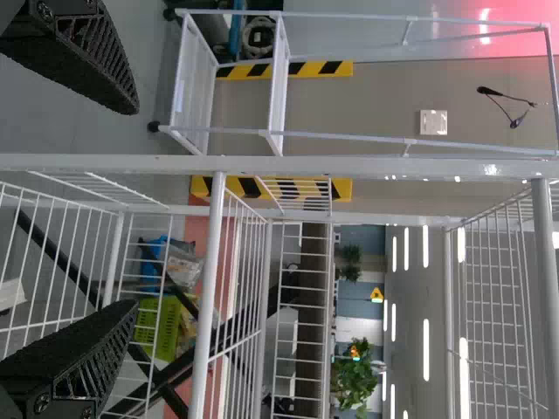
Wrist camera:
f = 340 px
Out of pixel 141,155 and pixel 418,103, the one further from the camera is pixel 418,103.
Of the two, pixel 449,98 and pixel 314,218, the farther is pixel 449,98.
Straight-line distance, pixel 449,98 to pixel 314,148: 0.66 meters.
